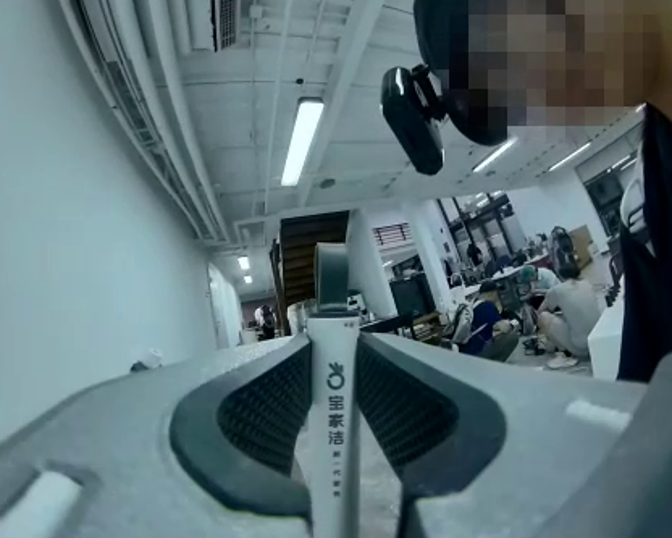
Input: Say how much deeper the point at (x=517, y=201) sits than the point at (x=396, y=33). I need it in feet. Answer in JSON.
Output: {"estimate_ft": 12.6}
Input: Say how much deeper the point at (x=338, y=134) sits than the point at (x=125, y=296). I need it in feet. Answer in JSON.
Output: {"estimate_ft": 3.6}
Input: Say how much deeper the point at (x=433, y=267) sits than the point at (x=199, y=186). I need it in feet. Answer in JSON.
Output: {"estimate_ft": 5.4}
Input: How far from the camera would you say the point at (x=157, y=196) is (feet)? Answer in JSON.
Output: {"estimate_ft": 6.6}
